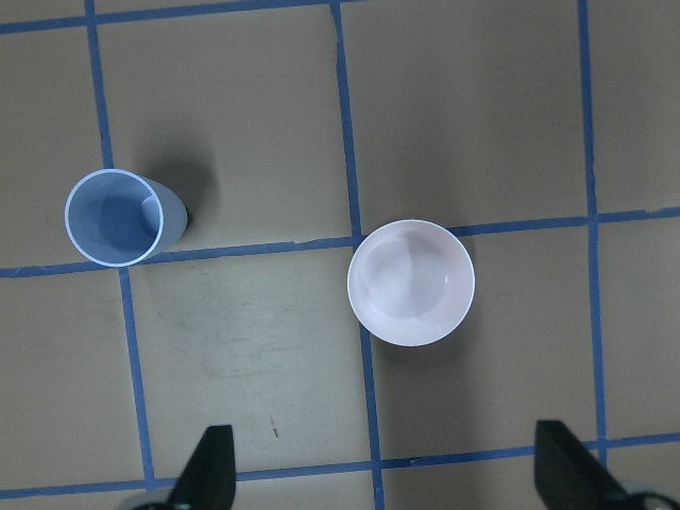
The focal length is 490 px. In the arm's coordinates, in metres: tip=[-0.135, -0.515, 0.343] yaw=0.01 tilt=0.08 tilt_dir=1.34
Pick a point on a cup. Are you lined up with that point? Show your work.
Cup: pixel (123, 218)
Spot straight below the gripper: (352, 304)
Offset right in the image: about -0.220 m
Offset up in the image: about 0.087 m
Image right, in the arm's axes = (cos(yaw), sin(yaw)) = (cos(0.01), sin(0.01)) = (1.000, 0.010)
Image up, in the arm's axes = (-sin(yaw), cos(yaw)) = (-0.010, 1.000)
Move = offset right * image right + offset up * image up = -0.220 * (1.000, 0.010) + 0.087 * (-0.010, 1.000) = (-0.221, 0.085) m
Target = tip + move = (-0.135, -0.515) + (-0.221, 0.085) = (-0.356, -0.430) m
Length of the move = sqrt((-0.221)^2 + 0.085^2) = 0.237 m
Lined up (within 0.02 m)? 0.237 >= 0.02, so no
